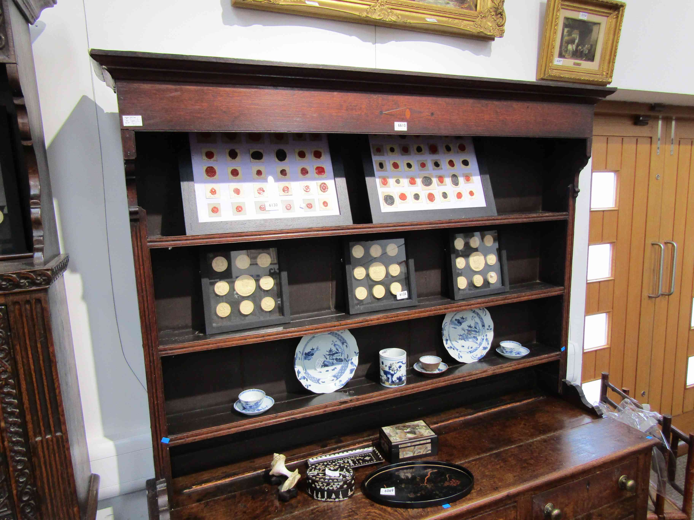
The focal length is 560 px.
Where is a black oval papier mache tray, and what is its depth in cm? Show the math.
Position in the image: (418, 484)
Endpoints: (361, 487), (474, 481)
Size in pixels = sqrt((474 - 361)**2 + (487 - 481)**2) = 113 px
Real size ~ 35.4 cm
Distance = focal length * real size / size in pixels = 560 * 35.4 / 113 = 175.4 cm
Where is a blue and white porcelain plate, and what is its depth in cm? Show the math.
Position in the image: (326, 360)
Endpoints: (299, 380), (355, 340)
Size in pixels = sqrt((355 - 299)**2 + (380 - 340)**2) = 69 px
Real size ~ 24.2 cm
Distance = focal length * real size / size in pixels = 560 * 24.2 / 69 = 196.4 cm
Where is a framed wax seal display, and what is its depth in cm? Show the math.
Position in the image: (261, 183)
Endpoints: (180, 180), (345, 184)
Size in pixels = sqrt((345 - 180)**2 + (184 - 180)**2) = 165 px
Real size ~ 52.1 cm
Distance = focal length * real size / size in pixels = 560 * 52.1 / 165 = 176.8 cm
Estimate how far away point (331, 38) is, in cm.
192.4
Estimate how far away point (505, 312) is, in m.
2.266
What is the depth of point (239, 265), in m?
1.771
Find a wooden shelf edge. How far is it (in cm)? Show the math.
Position in the image: (355, 229)
Endpoints: (147, 242), (567, 215)
Size in pixels = sqrt((567 - 147)**2 + (242 - 215)**2) = 421 px
Real size ~ 130.0 cm
Distance = focal length * real size / size in pixels = 560 * 130.0 / 421 = 172.9 cm
